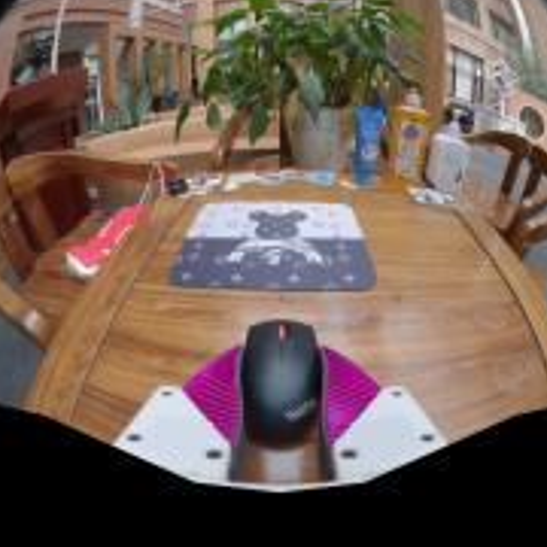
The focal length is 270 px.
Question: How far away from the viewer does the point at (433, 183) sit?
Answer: Roughly 50.4 centimetres from the viewpoint.

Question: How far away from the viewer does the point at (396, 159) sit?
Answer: Roughly 47.3 centimetres from the viewpoint.

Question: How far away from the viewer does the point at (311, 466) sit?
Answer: Roughly 15.5 centimetres from the viewpoint.

